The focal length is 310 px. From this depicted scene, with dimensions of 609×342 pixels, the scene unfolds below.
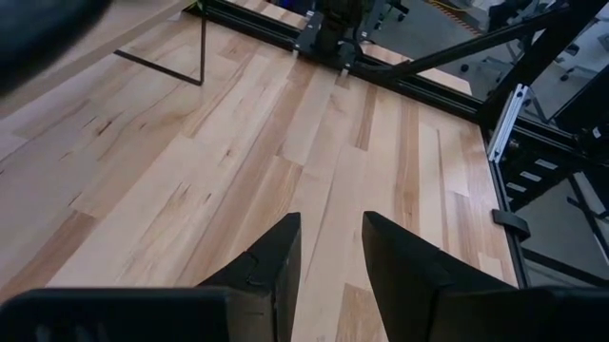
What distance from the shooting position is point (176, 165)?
1.262ft

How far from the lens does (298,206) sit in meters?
0.394

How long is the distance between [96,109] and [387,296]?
0.461m

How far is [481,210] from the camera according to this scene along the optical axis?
48.3 cm

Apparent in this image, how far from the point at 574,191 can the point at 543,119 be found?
2.999 feet

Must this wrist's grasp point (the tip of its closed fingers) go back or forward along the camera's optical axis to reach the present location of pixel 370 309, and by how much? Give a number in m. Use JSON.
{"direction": "forward", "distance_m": 0.221}

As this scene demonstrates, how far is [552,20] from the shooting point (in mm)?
502

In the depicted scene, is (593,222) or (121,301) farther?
(593,222)

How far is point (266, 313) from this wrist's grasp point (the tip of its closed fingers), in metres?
0.059

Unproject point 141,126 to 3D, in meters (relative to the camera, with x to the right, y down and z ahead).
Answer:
(-0.221, -0.063, 0.410)

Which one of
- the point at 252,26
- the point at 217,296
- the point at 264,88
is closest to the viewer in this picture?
the point at 217,296

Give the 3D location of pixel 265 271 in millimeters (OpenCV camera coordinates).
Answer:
(-9, 20, 64)

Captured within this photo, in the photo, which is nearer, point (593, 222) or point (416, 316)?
point (416, 316)

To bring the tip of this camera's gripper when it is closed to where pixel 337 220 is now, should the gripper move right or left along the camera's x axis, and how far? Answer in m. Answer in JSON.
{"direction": "right", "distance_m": 0.029}

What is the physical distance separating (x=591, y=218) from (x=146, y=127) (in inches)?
108.53

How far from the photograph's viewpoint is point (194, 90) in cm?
48.7

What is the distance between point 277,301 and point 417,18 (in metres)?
4.156

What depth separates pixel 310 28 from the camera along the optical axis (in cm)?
66.3

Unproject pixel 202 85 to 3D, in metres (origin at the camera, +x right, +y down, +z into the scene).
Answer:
(-0.170, -0.143, 0.499)

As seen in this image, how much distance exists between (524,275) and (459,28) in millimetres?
4133

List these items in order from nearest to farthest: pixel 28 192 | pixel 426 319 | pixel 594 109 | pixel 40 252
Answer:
pixel 426 319, pixel 40 252, pixel 28 192, pixel 594 109

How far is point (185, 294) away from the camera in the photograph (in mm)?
35

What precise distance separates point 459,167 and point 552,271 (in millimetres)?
1653

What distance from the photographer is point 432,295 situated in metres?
0.061

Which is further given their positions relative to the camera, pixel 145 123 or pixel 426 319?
pixel 145 123

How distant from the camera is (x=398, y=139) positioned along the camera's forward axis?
1.797 ft

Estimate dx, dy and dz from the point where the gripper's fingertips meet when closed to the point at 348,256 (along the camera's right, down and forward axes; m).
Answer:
(0.040, 0.079, 0.256)
